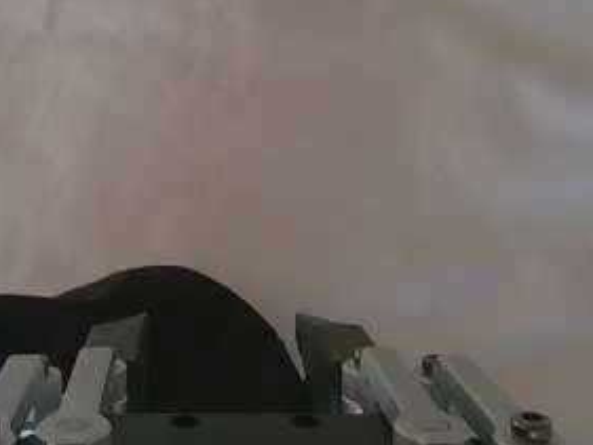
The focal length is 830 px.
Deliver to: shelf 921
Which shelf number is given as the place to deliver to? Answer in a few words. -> Shelf 921
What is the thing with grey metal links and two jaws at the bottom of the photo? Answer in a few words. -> A robot gripper
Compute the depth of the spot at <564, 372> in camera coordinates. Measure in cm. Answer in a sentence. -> In camera coordinates, the spot at <564, 372> has a depth of 22.8 cm.
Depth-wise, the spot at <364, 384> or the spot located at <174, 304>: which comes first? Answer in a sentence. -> Of the spot located at <174, 304> and the spot at <364, 384>, the one nearer the lens is the spot at <364, 384>.
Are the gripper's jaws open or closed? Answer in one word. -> Open
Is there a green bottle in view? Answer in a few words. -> No, there isn't.
